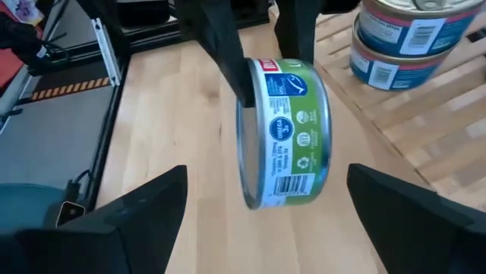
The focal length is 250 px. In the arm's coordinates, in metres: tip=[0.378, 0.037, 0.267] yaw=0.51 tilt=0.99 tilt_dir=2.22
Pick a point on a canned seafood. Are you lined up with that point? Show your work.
Canned seafood: pixel (282, 126)
Spot straight below the gripper: (269, 185)
Gap right in the image ≈ 0.009 m
Gap up in the image ≈ 0.019 m
Image right, in the arm's axes = (cos(yaw), sin(yaw)) = (cos(0.51), sin(0.51)) = (0.873, 0.488)
Image up, in the arm's axes = (-sin(yaw), cos(yaw)) = (-0.488, 0.873)
Move = gap right × image right + gap up × image up = 0.009 × (0.873, 0.488) + 0.019 × (-0.488, 0.873) = (-0.001, 0.021) m
New position = tip + move = (0.378, 0.037) + (-0.001, 0.021) = (0.377, 0.058) m
Length of the move = √((-0.001)² + 0.021²) = 0.021 m
Lined up (within 0.02 m)? 0.021 ≥ 0.02, so no
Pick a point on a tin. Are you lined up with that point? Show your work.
Tin: pixel (390, 73)
Spot straight below the gripper: (269, 185)
Gap right in the image ≈ 0.107 m
Gap up in the image ≈ 0.124 m
Image right, in the arm's axes = (cos(yaw), sin(yaw)) = (cos(0.51), sin(0.51)) = (0.873, 0.488)
Image up, in the arm's axes = (-sin(yaw), cos(yaw)) = (-0.488, 0.873)
Move = gap right × image right + gap up × image up = 0.107 × (0.873, 0.488) + 0.124 × (-0.488, 0.873) = (0.033, 0.160) m
New position = tip + move = (0.378, 0.037) + (0.033, 0.160) = (0.411, 0.197) m
Length of the move = √(0.033² + 0.160²) = 0.163 m
Lined up (within 0.02 m)? 0.163 ≥ 0.02, so no
